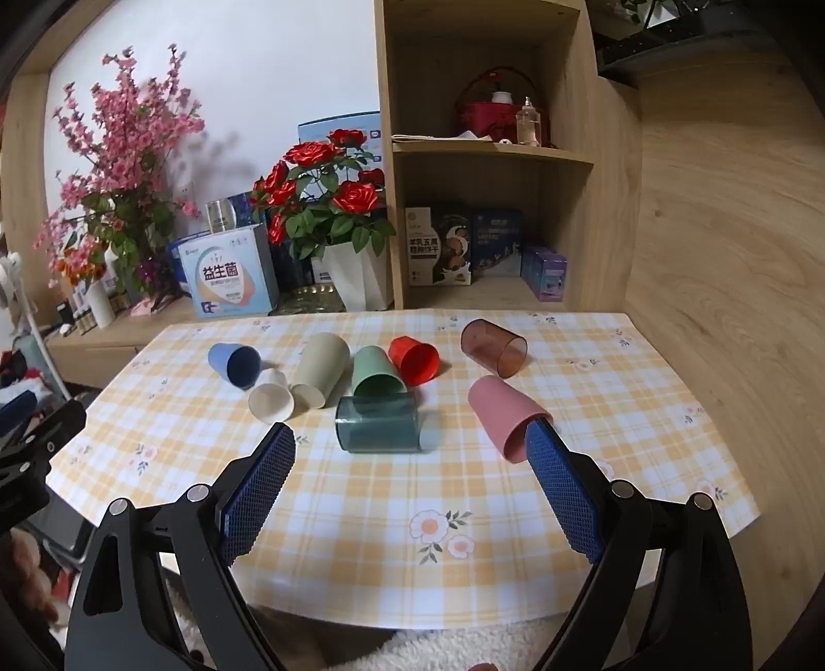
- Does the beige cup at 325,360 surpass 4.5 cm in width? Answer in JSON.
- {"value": true}
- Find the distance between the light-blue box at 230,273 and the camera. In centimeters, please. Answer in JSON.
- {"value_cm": 75.6}
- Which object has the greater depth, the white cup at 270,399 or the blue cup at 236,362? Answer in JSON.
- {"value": "blue cup"}
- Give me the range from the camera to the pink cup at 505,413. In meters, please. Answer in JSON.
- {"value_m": 0.335}
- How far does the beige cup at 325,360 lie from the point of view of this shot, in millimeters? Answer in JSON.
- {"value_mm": 455}
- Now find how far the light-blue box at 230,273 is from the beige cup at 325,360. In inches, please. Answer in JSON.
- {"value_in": 20.2}
